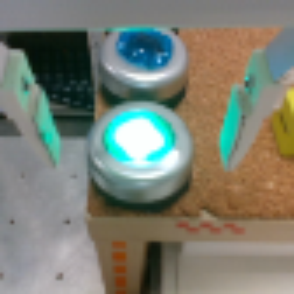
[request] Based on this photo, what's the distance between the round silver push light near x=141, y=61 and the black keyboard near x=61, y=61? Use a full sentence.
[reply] distance from the round silver push light near x=141, y=61 to the black keyboard near x=61, y=61 is roughly 184.4 cm
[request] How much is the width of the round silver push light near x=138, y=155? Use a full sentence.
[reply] From the image, the width of the round silver push light near x=138, y=155 is estimated at 6.2 cm.
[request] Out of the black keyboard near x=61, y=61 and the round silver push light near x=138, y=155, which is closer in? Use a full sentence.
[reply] Of the round silver push light near x=138, y=155 and the black keyboard near x=61, y=61, the one nearer the lens is the round silver push light.
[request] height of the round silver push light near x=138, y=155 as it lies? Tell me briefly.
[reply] The round silver push light near x=138, y=155 stands 4.0 cm high.
